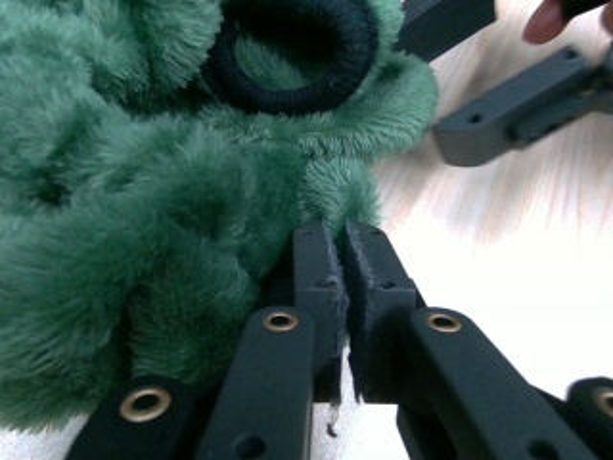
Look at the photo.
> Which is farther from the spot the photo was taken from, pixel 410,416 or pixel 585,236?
I think pixel 585,236.
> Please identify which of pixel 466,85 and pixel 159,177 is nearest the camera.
Pixel 159,177 sits closer.
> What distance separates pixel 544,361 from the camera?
Approximately 4.9in.
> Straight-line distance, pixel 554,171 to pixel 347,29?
~4.2in
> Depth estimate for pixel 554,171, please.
The camera is 6.4in from pixel 554,171.
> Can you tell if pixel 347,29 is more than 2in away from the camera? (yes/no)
Yes
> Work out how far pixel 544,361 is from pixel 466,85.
Approximately 4.5in.
